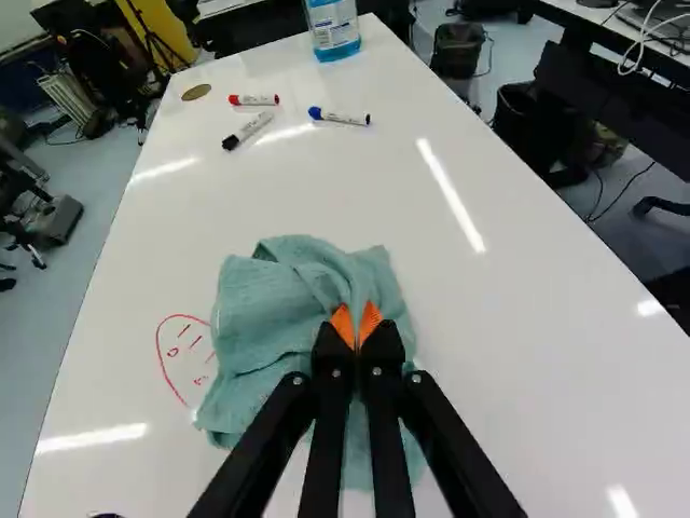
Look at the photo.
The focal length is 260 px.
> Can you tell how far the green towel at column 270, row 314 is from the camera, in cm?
That's 20.0 cm.
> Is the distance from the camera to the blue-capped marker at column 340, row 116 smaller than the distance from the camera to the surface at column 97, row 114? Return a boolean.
true
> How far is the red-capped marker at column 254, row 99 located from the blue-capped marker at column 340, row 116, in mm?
I'd say 212 mm.
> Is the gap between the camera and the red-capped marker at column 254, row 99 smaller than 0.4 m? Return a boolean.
false
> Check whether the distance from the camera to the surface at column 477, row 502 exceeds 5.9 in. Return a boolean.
false
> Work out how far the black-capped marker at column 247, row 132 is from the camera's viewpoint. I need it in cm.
Estimated at 45.8 cm.
